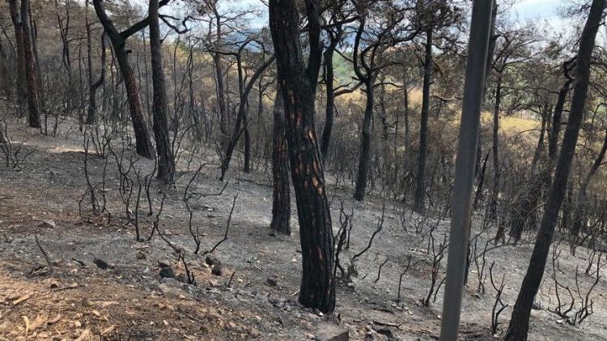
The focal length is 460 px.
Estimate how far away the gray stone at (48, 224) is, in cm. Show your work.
Endpoints: (38, 224), (56, 225)
True size ≈ 18.6 cm
Size in the image = √((56 - 38)² + (225 - 224)²) = 18 px
Depth = focal length × true size / size in the image = 460 × 18.6 / 18 = 475.3 cm
